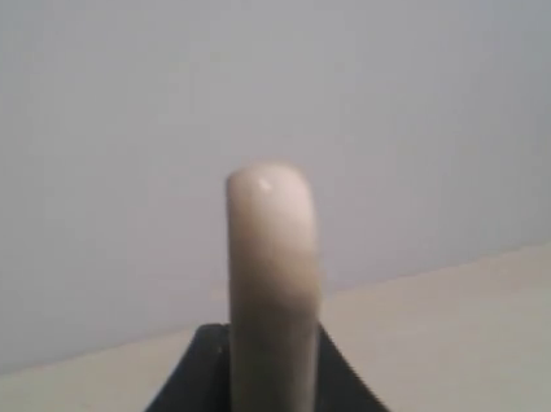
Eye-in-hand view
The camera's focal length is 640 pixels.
Input: Along the viewing direction, how far away is the spot at (498, 289)?
Output: 51.9 centimetres, roughly.
Input: Determine whether the spot at (541, 251) is positioned farther from the camera than the spot at (165, 69). True or false?
Output: True
Input: What distance separates the spot at (22, 399) from the camera?
Output: About 44.4 centimetres from the camera.
